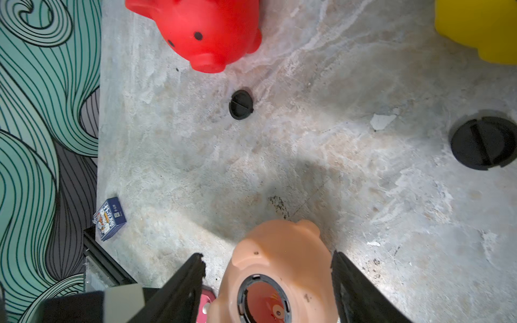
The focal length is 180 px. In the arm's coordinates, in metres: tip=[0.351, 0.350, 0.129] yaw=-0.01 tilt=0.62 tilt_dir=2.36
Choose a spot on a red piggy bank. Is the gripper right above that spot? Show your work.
Red piggy bank: pixel (206, 31)
Going straight down, the gripper lands at: (314, 203)
Gap right in the picture ≈ -0.082 m
Gap up in the picture ≈ 0.154 m
Picture right, in the arm's axes = (cos(yaw), sin(yaw)) = (cos(-0.01), sin(-0.01)) = (1.000, -0.010)
Picture up, in the arm's axes = (-sin(yaw), cos(yaw)) = (0.010, 1.000)
Move = gap right × picture right + gap up × picture up = -0.082 × (1.000, -0.010) + 0.154 × (0.010, 1.000) = (-0.080, 0.155) m
Goal = tip + move = (0.351, 0.350) + (-0.080, 0.155) = (0.271, 0.505) m
Distance to move = √((-0.080)² + 0.155²) = 0.174 m
Lined up (within 0.02 m)? 0.174 ≥ 0.02, so no
